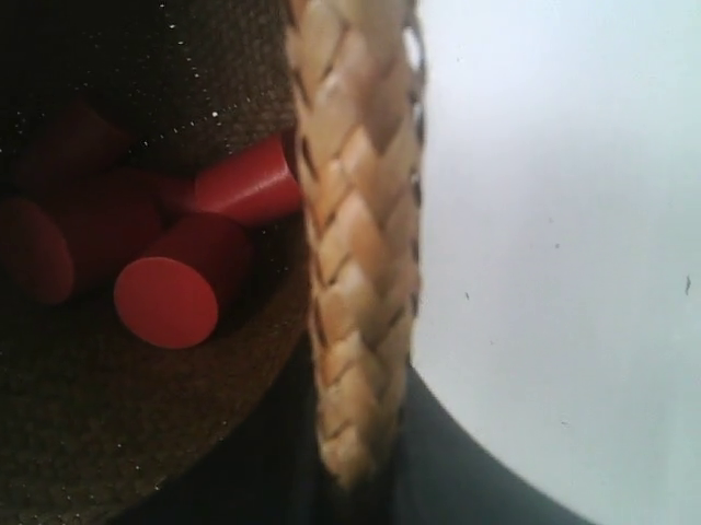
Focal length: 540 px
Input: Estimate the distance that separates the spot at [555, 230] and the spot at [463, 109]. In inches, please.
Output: 4.3 inches.
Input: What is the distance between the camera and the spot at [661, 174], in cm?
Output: 40.6 centimeters.
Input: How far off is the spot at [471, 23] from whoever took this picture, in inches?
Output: 16.0 inches.
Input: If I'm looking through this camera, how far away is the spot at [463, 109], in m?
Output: 0.394 meters.
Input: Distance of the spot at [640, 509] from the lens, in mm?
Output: 369 millimeters.
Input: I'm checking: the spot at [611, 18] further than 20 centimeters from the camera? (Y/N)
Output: Y.
